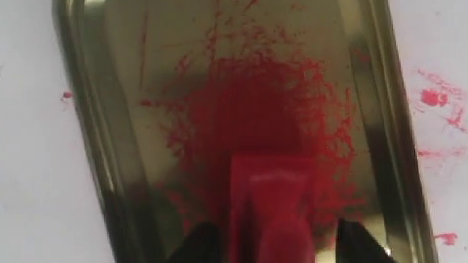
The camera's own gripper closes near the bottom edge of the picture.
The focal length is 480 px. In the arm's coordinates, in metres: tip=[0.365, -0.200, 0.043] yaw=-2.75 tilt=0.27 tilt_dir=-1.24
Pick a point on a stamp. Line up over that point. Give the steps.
Stamp: pixel (273, 258)
Spot straight below the gripper: (278, 257)
Gap right in the image ~ -0.001 m
Gap up in the image ~ 0.007 m
Image right, in the arm's axes = (cos(yaw), sin(yaw)) = (cos(-2.75), sin(-2.75)) = (-0.924, -0.382)
Image up, in the arm's axes = (-sin(yaw), cos(yaw)) = (0.382, -0.924)
Move = gap right * image right + gap up * image up = -0.001 * (-0.924, -0.382) + 0.007 * (0.382, -0.924) = (0.004, -0.006) m
Goal = tip + move = (0.365, -0.200) + (0.004, -0.006) = (0.369, -0.206) m
Distance to move = sqrt(0.004**2 + (-0.006)**2) = 0.007 m
Lined up before moving (within 0.02 m)? 0.007 < 0.02, so yes
